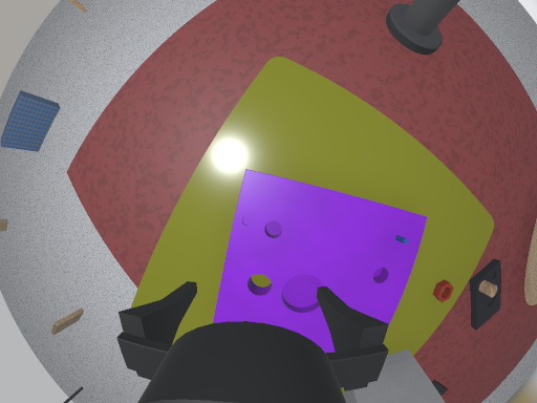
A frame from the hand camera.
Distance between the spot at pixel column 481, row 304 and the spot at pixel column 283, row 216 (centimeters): 34 cm
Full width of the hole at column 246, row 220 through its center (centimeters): 1 cm
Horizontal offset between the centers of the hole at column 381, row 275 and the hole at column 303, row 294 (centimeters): 9 cm
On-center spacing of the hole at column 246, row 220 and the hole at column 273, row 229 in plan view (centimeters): 3 cm
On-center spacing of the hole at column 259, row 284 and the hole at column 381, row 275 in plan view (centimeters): 13 cm
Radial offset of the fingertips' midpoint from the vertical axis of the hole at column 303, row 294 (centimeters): 5 cm
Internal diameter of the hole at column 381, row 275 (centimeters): 2 cm
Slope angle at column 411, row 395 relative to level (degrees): 90 degrees
